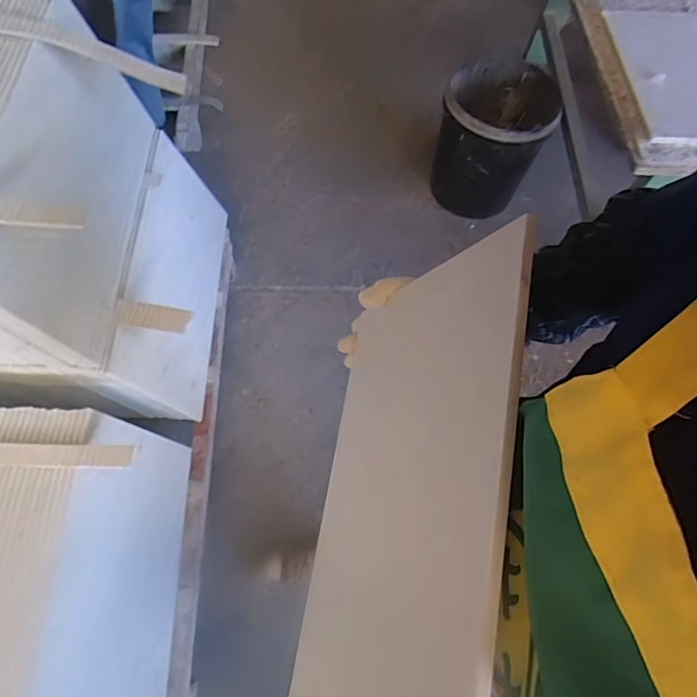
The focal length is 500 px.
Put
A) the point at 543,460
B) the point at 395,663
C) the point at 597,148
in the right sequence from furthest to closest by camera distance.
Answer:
the point at 597,148 → the point at 395,663 → the point at 543,460

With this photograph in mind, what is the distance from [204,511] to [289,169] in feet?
3.631

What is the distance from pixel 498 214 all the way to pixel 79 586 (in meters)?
1.511

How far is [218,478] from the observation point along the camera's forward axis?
1127 mm

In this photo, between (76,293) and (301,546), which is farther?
(301,546)

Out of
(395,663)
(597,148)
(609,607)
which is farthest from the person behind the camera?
(597,148)

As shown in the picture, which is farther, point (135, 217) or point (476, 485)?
point (135, 217)

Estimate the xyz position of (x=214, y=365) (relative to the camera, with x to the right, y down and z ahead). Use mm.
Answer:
(-330, 42, 1229)

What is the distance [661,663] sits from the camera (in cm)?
21.3

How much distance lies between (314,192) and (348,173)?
139 millimetres

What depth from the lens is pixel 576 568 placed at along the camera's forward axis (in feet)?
0.815

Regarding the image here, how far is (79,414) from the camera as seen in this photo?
0.854m

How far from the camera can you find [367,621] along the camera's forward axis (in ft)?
1.657

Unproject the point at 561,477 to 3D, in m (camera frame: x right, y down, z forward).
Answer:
(0.110, 0.067, 0.258)

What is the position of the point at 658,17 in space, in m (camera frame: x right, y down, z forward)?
(0.525, -0.559, 0.843)

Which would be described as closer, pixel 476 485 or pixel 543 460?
pixel 543 460

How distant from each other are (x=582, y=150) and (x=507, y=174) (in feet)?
0.679

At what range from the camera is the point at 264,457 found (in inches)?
48.32

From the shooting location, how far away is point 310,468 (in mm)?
1226

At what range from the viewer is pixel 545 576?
261 mm

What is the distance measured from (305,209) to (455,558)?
1.301m

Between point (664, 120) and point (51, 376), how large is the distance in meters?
1.117

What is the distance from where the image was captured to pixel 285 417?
4.385 feet
